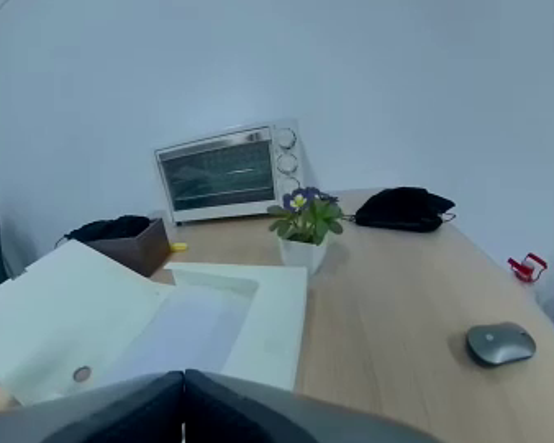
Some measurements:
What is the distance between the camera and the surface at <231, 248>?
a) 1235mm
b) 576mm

b) 576mm

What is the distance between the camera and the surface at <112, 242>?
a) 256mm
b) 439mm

b) 439mm

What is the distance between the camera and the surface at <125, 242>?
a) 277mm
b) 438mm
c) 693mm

b) 438mm

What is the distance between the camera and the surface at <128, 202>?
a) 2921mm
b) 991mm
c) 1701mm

b) 991mm

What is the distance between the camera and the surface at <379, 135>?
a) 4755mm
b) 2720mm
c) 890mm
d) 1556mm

c) 890mm

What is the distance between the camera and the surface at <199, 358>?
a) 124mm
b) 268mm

b) 268mm

